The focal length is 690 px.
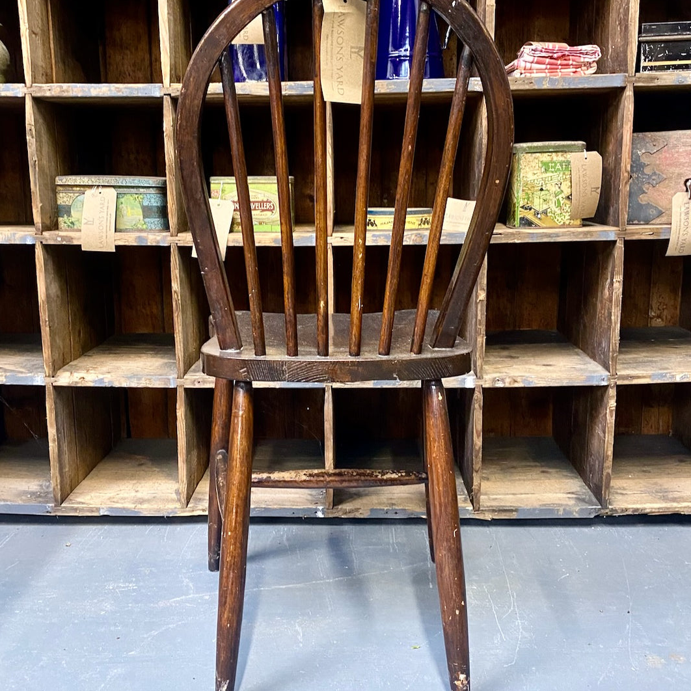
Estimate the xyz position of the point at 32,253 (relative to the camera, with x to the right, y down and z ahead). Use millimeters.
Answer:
(-981, -288, 2123)

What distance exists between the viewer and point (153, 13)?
2030mm

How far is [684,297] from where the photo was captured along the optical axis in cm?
219

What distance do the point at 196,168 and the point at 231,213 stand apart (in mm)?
669

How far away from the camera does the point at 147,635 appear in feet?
4.36

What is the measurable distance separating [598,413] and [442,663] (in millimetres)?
810

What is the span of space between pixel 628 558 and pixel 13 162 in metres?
2.04

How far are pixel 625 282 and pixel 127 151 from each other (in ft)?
5.27

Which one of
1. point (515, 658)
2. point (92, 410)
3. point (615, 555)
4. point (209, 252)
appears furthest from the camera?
point (92, 410)

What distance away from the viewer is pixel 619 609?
4.68 ft

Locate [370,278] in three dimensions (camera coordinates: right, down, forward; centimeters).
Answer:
(8, -21, 215)

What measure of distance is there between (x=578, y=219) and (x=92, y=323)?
1375mm

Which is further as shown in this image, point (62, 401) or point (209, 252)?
point (62, 401)

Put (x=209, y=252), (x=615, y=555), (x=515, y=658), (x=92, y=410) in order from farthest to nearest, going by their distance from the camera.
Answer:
(x=92, y=410), (x=615, y=555), (x=515, y=658), (x=209, y=252)

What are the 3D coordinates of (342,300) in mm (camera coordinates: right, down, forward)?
(-10, -144, 2186)

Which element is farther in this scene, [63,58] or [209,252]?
[63,58]

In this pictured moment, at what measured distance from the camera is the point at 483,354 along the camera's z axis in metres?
1.69

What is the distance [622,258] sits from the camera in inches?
66.2

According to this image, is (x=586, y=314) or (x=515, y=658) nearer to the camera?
(x=515, y=658)

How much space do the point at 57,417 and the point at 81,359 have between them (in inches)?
7.6

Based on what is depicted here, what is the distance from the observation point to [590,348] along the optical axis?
1855 mm

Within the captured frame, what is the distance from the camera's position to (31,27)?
1602mm

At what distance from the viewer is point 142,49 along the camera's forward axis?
2061mm
